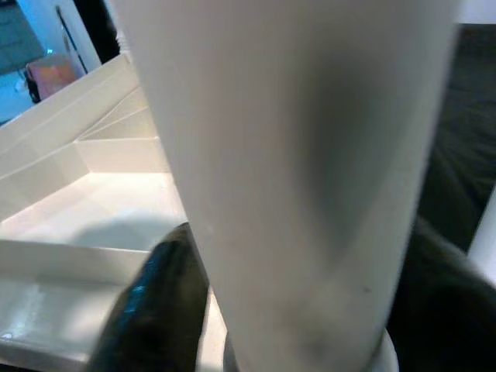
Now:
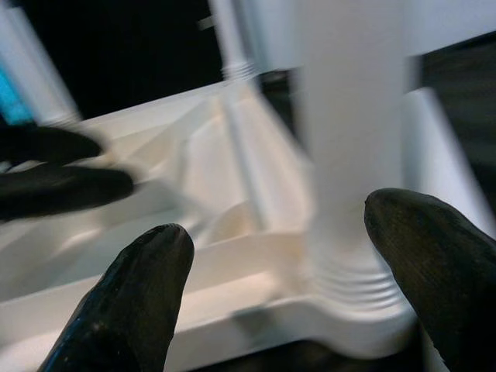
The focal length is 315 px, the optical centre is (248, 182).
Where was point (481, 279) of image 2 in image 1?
out of view
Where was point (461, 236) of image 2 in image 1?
on the gripper
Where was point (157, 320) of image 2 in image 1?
on the gripper
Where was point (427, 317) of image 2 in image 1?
on the gripper
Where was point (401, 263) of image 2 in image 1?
on the gripper
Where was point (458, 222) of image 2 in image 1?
on the gripper
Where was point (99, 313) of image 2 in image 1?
on the gripper
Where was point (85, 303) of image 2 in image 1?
on the gripper
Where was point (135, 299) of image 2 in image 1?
on the gripper
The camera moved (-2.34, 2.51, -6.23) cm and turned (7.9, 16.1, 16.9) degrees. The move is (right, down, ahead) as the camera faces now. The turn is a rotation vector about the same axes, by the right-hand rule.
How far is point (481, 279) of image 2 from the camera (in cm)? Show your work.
In image 1: out of view, so can't triangulate
Depth ~ 6.0 cm
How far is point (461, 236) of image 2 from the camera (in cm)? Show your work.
In image 1: it moves with the camera, so can't triangulate
Depth ~ 6.7 cm
